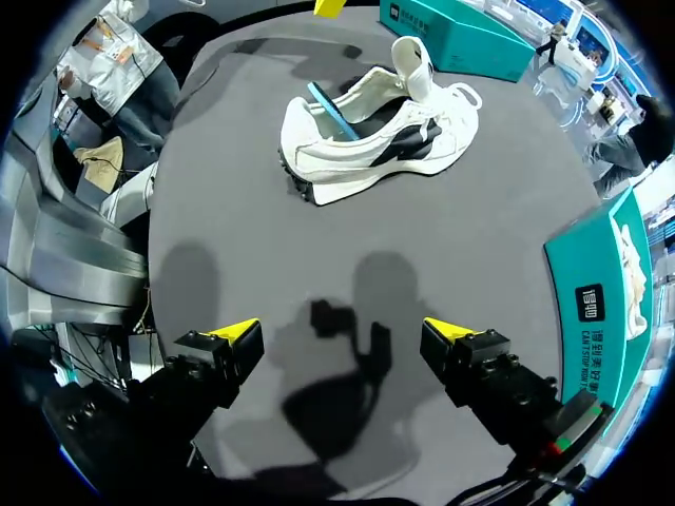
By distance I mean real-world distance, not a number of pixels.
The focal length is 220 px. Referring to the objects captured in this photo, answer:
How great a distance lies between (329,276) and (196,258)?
0.608 ft

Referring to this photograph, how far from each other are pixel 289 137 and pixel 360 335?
21.6cm

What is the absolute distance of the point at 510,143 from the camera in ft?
0.963

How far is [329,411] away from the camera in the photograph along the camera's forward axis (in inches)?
8.07

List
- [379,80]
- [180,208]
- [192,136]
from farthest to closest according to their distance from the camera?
[192,136] → [180,208] → [379,80]

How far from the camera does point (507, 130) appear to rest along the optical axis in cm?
30.3

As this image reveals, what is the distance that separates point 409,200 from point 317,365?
0.738 ft

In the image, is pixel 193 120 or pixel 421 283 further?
pixel 193 120

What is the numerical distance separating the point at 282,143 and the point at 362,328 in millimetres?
210

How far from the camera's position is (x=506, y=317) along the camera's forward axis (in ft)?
0.732

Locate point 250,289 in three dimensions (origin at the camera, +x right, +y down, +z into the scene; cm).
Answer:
(-10.9, 5.5, 24.7)

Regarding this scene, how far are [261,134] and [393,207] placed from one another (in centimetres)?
23.4

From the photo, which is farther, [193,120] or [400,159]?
[193,120]

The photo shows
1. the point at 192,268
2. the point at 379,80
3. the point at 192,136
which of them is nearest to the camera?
the point at 379,80

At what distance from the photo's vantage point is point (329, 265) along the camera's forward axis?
25.2 cm

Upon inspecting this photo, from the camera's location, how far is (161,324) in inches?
9.20

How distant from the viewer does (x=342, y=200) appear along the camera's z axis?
0.272 metres

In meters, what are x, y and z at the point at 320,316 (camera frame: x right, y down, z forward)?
(-0.025, 0.081, 0.237)

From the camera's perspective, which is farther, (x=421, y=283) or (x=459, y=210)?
(x=459, y=210)

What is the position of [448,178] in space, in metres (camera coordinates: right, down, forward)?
(0.147, -0.090, 0.276)

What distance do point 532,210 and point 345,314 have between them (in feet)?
1.079

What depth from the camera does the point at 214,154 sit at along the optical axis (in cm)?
30.3

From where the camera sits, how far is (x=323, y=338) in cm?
23.0
